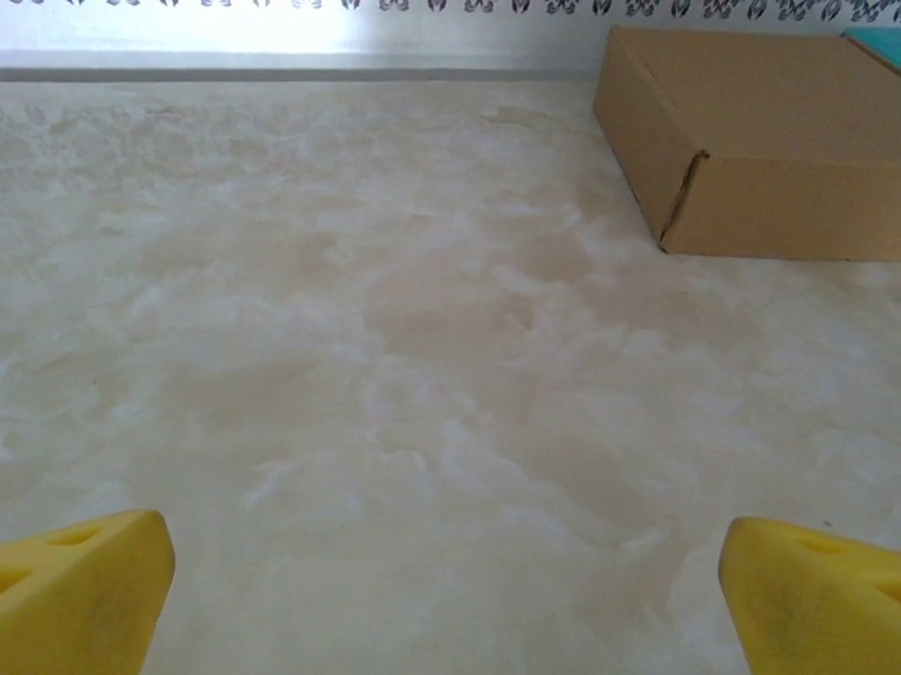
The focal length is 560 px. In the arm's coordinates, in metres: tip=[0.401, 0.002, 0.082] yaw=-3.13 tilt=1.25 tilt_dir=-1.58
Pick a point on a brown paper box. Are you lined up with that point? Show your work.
Brown paper box: at (760, 142)
Where the gripper would land, going straight down: (425, 664)
Error right in the picture ≈ 0.139 m
Error up in the picture ≈ 0.191 m
Picture right, in the arm's axes = (cos(yaw), sin(yaw)) = (cos(-3.13), sin(-3.13)) = (-1.000, -0.012)
Picture up, in the arm's axes = (-sin(yaw), cos(yaw)) = (0.012, -1.000)
Move = error right × picture right + error up × picture up = 0.139 × (-1.000, -0.012) + 0.191 × (0.012, -1.000) = (-0.137, -0.193) m
Target = tip + move = (0.401, 0.002) + (-0.137, -0.193) = (0.264, -0.191) m
Distance to move = √((-0.137)² + (-0.193)²) = 0.237 m
Lined up (within 0.02 m)? 0.237 ≥ 0.02, so no
